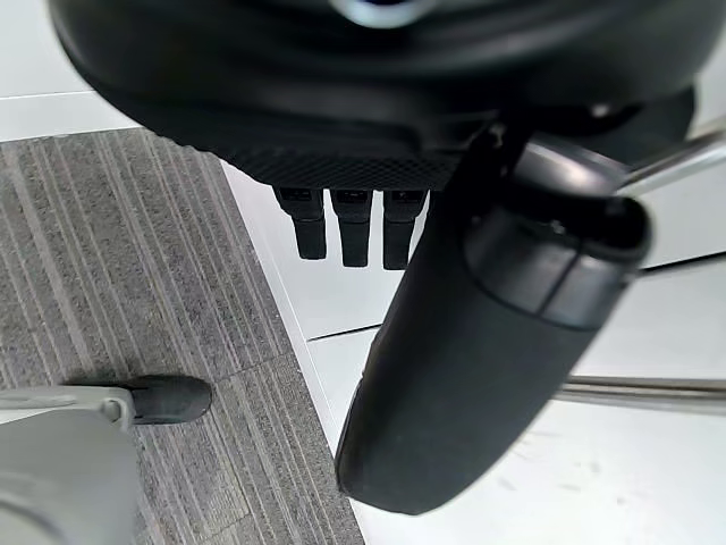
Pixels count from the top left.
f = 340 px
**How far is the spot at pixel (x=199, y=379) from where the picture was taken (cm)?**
approx. 55.4 cm

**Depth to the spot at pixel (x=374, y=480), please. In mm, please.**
approx. 76 mm

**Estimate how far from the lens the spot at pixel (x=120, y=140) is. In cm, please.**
approx. 57.5 cm

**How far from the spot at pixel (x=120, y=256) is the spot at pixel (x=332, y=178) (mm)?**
approx. 622 mm

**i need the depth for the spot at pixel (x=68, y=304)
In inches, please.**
approx. 20.0 in

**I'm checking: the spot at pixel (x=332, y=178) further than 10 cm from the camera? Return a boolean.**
false

